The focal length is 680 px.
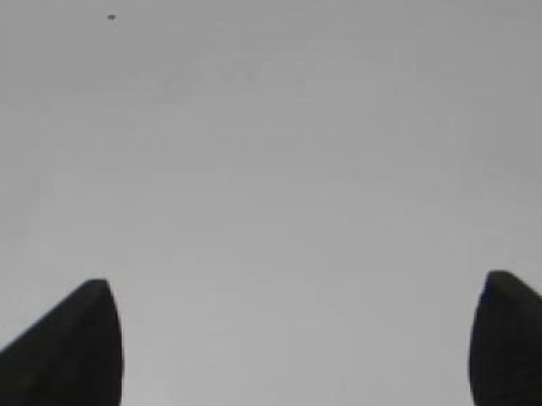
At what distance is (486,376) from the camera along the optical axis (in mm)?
114

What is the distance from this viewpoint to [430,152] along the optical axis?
398 mm

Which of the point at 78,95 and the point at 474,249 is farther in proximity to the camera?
the point at 78,95

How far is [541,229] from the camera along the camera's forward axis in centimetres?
36.5

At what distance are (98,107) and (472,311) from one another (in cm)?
25.1

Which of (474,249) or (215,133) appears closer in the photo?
(474,249)

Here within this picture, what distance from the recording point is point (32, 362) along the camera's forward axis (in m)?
0.091

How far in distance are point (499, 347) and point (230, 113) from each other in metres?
0.327

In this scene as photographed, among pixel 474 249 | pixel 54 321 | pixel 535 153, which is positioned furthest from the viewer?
pixel 535 153

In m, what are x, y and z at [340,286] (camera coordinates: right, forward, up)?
(0.036, 0.350, -0.043)

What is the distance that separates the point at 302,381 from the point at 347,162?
5.28 inches

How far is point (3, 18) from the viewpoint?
0.473 m

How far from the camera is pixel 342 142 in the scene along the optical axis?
0.404 m

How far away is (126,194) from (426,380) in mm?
191

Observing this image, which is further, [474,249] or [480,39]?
[480,39]

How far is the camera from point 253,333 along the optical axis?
33.8 centimetres

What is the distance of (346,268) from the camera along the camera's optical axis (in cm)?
35.6

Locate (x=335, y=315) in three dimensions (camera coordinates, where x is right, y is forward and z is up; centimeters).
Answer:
(3.2, 34.1, -5.7)

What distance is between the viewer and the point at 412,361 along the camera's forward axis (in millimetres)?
326

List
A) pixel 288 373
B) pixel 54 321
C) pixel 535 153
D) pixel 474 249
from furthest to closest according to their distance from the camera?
1. pixel 535 153
2. pixel 474 249
3. pixel 288 373
4. pixel 54 321

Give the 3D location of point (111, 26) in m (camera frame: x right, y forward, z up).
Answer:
(-0.108, 0.466, 0.120)

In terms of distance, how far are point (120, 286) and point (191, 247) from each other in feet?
0.134

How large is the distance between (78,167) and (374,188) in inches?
6.72
